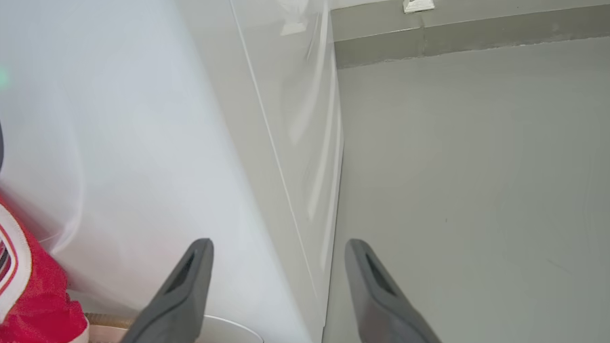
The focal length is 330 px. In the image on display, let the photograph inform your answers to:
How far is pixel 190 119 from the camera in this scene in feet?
0.49

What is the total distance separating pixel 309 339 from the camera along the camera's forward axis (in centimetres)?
33.1

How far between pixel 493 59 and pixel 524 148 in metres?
0.30

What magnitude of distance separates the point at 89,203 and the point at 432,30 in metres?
0.83

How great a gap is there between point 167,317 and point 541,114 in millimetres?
735

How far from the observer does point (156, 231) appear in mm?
222

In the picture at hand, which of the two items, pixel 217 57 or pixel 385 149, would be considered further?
pixel 385 149

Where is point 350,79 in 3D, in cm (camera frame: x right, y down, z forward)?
(10.8, -22.2, 84.4)

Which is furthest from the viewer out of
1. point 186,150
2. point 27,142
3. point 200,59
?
point 27,142

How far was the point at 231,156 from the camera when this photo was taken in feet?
0.54

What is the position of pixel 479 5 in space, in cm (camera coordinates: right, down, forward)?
(41.3, -39.4, 86.0)

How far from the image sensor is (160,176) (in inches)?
7.11

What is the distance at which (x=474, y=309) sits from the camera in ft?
1.34

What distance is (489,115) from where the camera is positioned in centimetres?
66.2

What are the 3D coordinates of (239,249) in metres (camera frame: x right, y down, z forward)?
(-0.045, 0.054, 0.222)

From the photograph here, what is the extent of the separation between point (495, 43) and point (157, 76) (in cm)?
88.0

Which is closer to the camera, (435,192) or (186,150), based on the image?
(186,150)

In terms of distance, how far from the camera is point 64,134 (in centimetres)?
17.9

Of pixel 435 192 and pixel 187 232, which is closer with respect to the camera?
pixel 187 232

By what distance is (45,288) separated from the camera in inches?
10.25

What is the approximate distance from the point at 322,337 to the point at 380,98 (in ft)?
1.77

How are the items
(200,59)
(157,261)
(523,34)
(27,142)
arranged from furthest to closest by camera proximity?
(523,34), (157,261), (27,142), (200,59)

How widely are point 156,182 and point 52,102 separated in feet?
0.23
